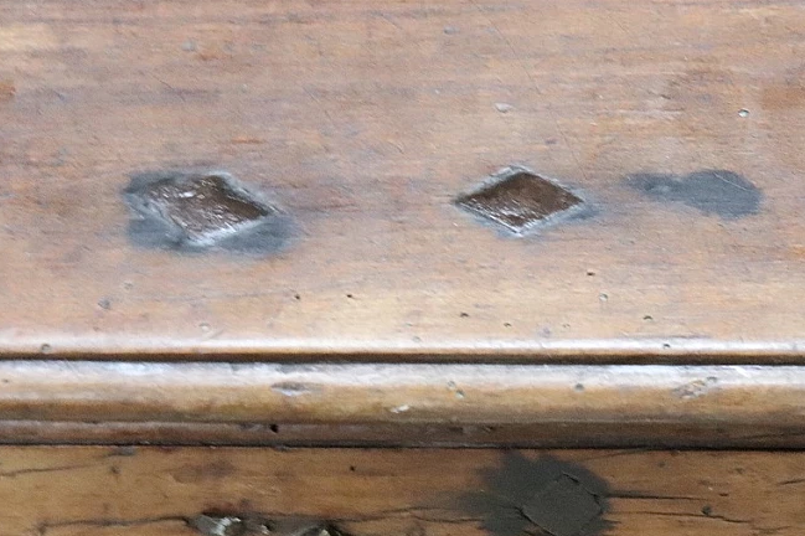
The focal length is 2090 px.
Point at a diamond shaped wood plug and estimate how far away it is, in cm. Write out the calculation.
Pixel: (201, 214)
Edges: (125, 201), (283, 226)
Apparent size = √((283 - 125)² + (226 - 201)²) = 160 px
True size ≈ 3.8 cm
Distance = focal length · true size / apparent size = 2090 · 3.8 / 160 = 49.6 cm
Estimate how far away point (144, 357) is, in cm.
46.6
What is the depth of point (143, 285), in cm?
48.2
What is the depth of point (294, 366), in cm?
46.4
